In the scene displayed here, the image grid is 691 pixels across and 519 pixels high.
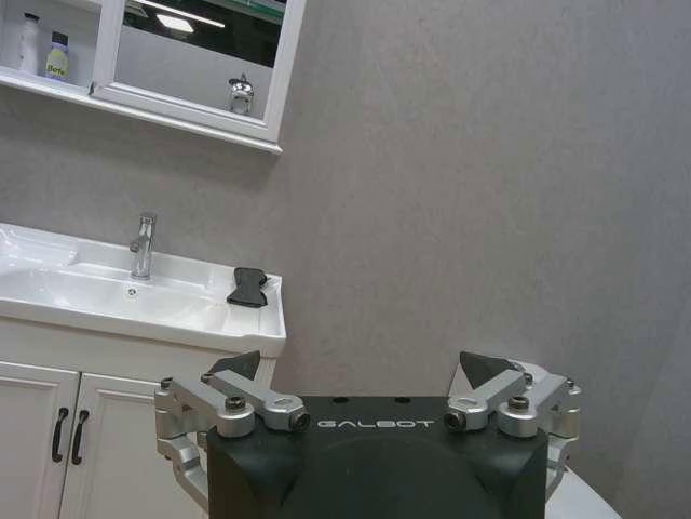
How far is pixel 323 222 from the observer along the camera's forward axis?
1289 mm

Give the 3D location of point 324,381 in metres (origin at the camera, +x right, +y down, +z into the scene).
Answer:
(-0.053, 0.399, 1.398)

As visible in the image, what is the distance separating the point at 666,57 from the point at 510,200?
0.652 m

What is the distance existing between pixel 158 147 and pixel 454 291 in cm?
100.2

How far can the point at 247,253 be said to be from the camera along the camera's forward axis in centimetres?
128.0

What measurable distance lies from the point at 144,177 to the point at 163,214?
114 mm

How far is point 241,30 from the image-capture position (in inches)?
42.77

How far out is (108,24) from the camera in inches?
39.95

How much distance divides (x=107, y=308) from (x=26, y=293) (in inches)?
6.92

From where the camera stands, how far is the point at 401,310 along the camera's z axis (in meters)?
1.384

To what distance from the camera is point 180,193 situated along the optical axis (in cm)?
121.8

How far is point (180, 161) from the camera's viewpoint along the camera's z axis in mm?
1199

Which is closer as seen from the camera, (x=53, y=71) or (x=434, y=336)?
(x=53, y=71)

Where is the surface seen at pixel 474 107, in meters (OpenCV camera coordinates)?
(0.405, -0.461, 1.274)

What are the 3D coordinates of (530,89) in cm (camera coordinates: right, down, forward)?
(58.1, -52.2, 128.3)

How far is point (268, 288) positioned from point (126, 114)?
57.8 centimetres

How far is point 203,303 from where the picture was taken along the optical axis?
3.810 ft

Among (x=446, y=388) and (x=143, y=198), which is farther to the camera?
(x=446, y=388)

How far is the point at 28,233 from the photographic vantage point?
1.168 meters

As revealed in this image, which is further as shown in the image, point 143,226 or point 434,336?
point 434,336

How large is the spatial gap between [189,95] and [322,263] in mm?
596
